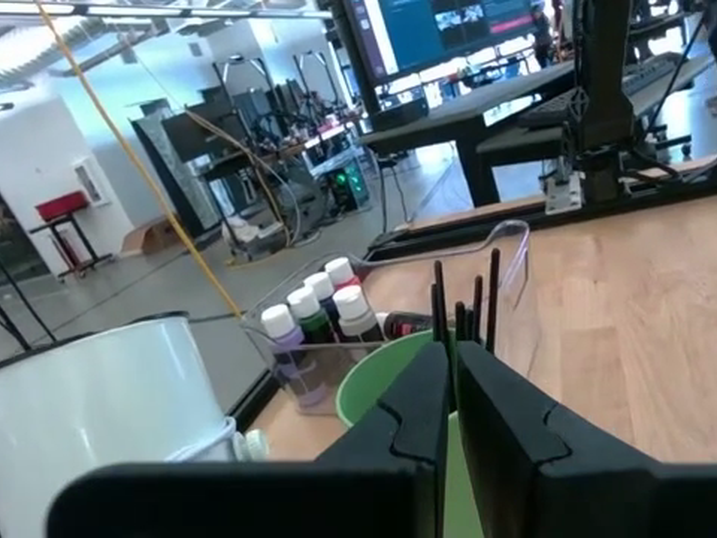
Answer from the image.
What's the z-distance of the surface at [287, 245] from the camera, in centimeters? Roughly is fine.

468

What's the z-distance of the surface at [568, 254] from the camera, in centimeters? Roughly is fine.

59

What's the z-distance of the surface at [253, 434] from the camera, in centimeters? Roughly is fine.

26

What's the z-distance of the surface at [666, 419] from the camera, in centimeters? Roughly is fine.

31

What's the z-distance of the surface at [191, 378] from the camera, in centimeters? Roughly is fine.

26

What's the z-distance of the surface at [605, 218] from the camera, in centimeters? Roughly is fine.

64

